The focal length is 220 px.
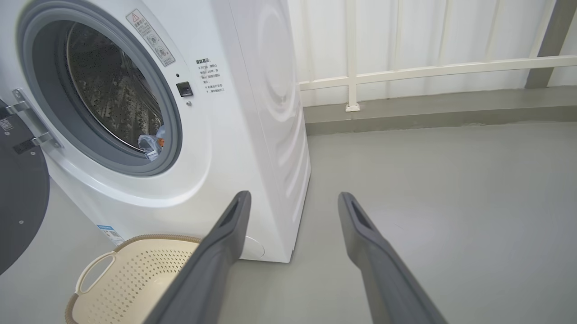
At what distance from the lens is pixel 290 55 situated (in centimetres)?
45.0

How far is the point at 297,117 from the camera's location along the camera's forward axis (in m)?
0.51

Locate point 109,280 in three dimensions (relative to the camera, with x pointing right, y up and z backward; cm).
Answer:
(-32.9, -22.2, -39.1)

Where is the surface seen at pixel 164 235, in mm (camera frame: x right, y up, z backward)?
(-243, -148, -431)

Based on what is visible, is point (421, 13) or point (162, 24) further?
point (421, 13)

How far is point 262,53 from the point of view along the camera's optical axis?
0.31 metres

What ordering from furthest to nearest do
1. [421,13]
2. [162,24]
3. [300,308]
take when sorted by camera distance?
[421,13], [300,308], [162,24]

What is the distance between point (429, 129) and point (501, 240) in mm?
418

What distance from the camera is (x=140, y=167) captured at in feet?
1.22

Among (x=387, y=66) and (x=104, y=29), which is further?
(x=387, y=66)

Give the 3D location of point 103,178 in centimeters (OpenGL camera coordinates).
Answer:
(-34.5, -3.4, -40.1)

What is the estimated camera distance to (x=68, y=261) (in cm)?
55.1

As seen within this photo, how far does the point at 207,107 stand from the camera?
0.873 ft

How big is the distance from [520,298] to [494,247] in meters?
0.09

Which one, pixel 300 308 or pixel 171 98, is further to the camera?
pixel 300 308

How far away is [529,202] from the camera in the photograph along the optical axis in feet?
1.49

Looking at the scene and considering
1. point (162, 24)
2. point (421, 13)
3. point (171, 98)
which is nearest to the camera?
point (162, 24)

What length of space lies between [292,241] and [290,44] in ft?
1.36

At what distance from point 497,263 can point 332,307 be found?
31.3cm

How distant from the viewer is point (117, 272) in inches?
16.02

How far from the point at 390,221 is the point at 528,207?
0.30 metres

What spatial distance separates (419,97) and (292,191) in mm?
673

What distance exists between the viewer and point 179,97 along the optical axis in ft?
0.92
